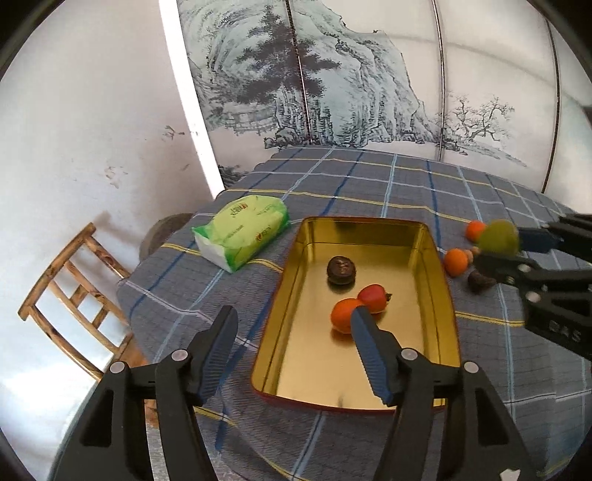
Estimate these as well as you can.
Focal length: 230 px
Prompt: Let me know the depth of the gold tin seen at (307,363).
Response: approximately 20.8 cm

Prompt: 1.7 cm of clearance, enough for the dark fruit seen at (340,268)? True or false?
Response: false

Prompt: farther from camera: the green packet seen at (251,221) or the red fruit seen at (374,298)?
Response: the green packet

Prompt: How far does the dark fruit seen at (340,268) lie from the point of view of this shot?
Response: approximately 27.1 cm

